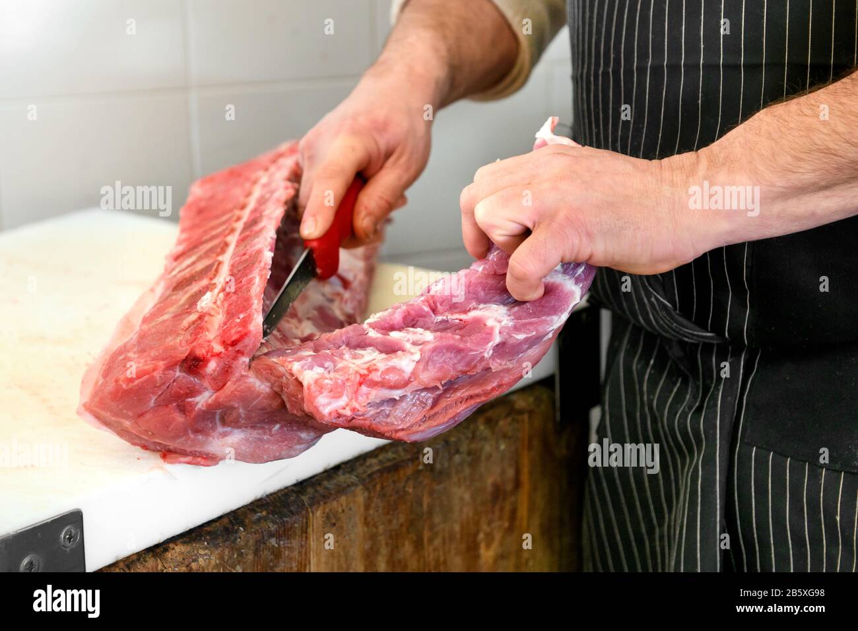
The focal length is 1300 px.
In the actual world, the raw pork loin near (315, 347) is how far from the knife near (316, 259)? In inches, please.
4.9
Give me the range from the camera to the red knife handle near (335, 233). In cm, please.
74.4
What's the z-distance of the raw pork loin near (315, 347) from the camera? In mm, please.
620
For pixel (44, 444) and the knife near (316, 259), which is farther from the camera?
knife near (316, 259)
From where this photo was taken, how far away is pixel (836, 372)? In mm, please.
676
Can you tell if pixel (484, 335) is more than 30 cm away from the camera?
Yep
